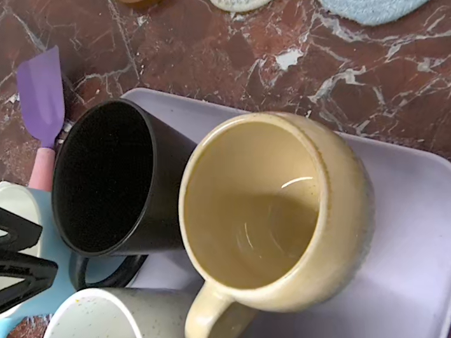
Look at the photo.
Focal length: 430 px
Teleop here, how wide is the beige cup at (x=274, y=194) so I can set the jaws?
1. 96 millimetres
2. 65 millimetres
1. 96 millimetres
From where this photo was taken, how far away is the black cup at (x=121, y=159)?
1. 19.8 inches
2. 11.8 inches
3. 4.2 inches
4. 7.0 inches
2. 11.8 inches
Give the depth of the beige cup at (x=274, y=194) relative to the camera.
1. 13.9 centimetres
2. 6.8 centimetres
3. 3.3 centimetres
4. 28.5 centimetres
4. 28.5 centimetres
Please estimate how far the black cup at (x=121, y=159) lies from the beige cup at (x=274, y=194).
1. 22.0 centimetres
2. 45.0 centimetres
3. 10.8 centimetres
3. 10.8 centimetres
